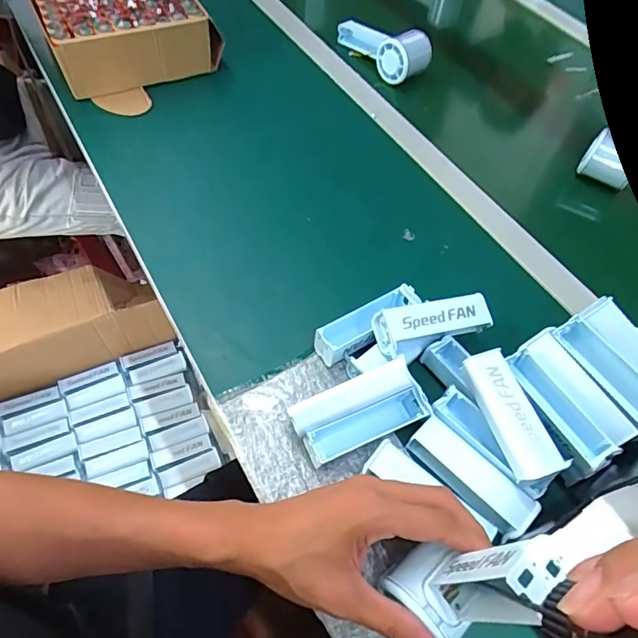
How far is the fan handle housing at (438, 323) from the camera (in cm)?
41.2
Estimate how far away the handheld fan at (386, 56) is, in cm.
70.1
